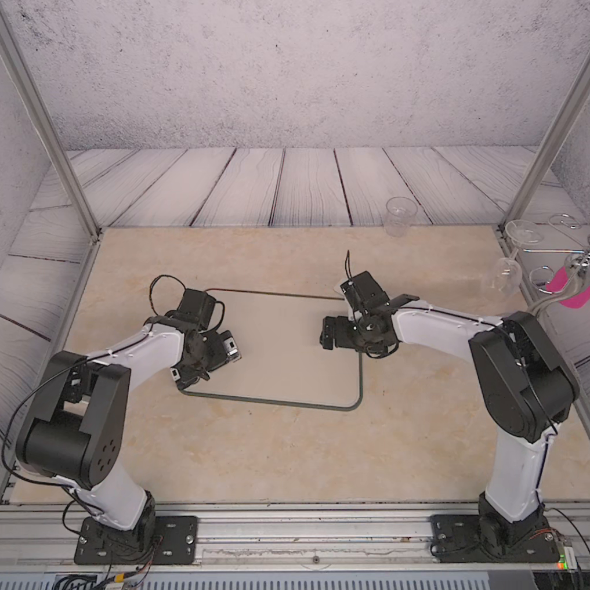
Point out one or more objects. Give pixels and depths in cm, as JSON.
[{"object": "clear plastic measuring cup", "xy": [401, 210], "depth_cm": 122.1}]
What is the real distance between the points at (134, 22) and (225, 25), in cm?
17.9
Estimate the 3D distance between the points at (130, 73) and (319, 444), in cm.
86.3
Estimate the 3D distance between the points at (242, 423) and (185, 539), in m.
0.220
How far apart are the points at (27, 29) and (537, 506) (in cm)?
122.3
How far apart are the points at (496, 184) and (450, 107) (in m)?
0.293
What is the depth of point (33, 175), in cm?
99.2
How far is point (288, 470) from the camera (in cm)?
82.6
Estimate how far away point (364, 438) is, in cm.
86.6
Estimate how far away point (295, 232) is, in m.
1.239
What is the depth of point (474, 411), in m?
0.898
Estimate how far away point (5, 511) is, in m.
0.814
